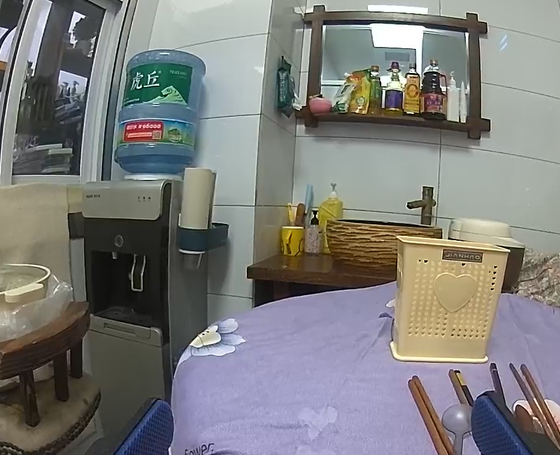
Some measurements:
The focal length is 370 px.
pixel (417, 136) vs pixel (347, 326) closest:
Pixel (347, 326).
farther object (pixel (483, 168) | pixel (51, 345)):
Pixel (483, 168).
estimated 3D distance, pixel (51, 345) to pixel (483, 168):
1484 mm.
